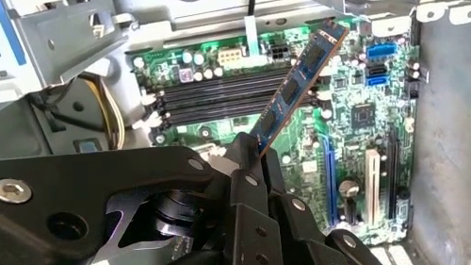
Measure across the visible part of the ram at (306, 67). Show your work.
Real size ≈ 5.3 cm
Opposite edges: (257, 138), (337, 24)
Size in pixels = √((337 - 257)² + (138 - 24)²) = 139 px
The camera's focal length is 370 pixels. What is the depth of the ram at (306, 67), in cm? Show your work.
Depth = focal length × real size / size in pixels = 370 × 5.3 / 139 = 14.1 cm
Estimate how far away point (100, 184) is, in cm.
8.5
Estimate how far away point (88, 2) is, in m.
0.25
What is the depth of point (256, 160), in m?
0.14
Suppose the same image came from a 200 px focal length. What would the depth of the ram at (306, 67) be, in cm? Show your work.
Depth = focal length × real size / size in pixels = 200 × 5.3 / 139 = 7.6 cm
